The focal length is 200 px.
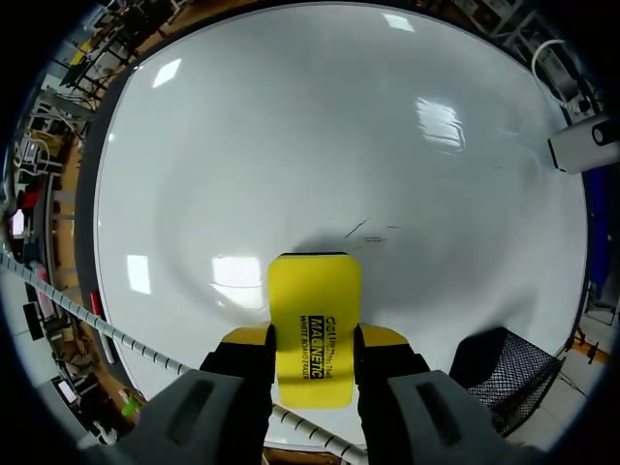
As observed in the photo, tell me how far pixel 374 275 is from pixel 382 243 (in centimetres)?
2.3

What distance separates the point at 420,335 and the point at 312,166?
159mm

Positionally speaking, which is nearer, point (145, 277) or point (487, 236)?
point (487, 236)

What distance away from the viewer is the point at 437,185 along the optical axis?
0.135m

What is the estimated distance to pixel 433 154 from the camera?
134 millimetres

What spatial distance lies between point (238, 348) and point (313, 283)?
4.6 centimetres

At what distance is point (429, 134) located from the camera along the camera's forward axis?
134 millimetres

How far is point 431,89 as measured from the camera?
0.131 metres

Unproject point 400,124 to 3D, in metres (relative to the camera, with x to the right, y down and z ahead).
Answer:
(0.068, -0.090, 0.135)

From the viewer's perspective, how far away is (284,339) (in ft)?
0.314

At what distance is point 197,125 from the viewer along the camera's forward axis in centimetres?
14.6

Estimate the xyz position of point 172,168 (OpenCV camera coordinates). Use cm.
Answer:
(-13.2, -6.4, 14.8)

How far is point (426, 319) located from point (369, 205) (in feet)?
0.334

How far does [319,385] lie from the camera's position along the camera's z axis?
0.311 feet

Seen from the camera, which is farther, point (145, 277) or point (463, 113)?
point (145, 277)

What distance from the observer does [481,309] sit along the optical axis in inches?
5.24

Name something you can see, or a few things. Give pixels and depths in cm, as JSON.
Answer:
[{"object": "eraser", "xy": [312, 330], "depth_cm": 9.5}]
